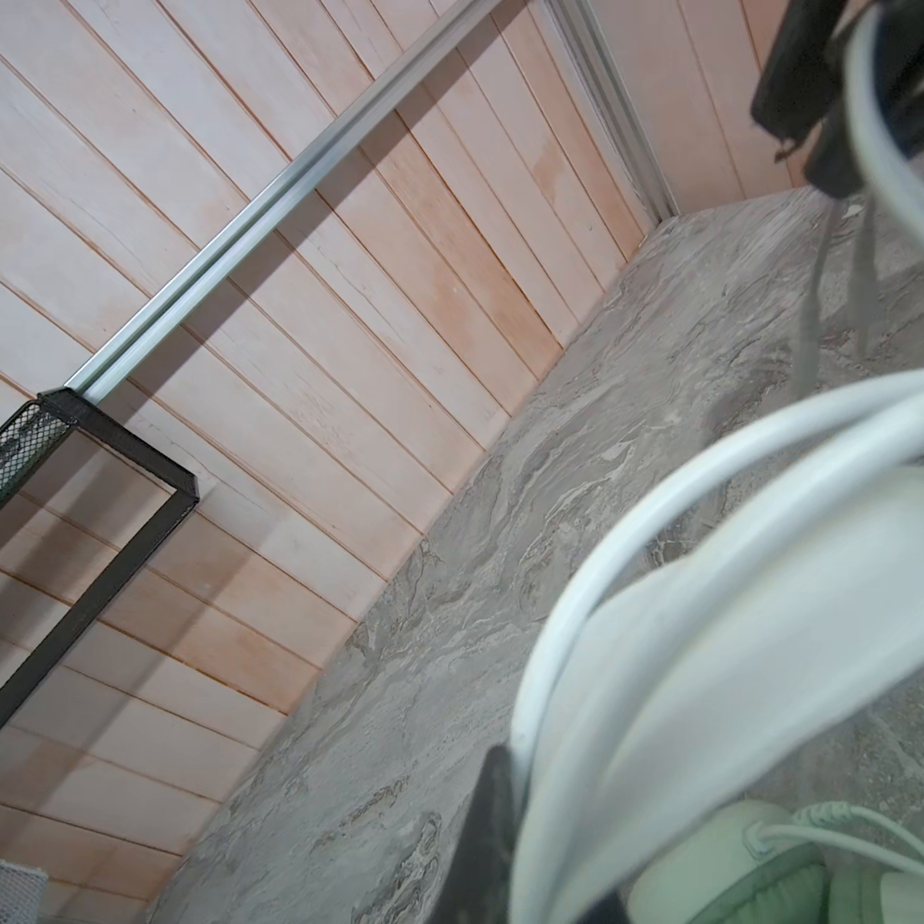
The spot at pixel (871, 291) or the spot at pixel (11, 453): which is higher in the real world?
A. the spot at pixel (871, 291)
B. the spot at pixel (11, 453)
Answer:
B.
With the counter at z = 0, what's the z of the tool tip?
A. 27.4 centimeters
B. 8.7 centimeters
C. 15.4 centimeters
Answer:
A.
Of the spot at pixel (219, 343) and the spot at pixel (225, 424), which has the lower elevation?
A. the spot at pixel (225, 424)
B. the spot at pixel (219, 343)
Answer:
A.
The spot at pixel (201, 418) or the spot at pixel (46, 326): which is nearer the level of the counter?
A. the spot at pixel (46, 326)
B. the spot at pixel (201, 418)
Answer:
B.
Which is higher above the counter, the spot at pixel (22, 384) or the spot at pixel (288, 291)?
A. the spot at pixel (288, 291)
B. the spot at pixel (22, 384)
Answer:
B.
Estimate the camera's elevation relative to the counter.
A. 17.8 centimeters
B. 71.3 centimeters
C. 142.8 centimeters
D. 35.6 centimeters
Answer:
D.
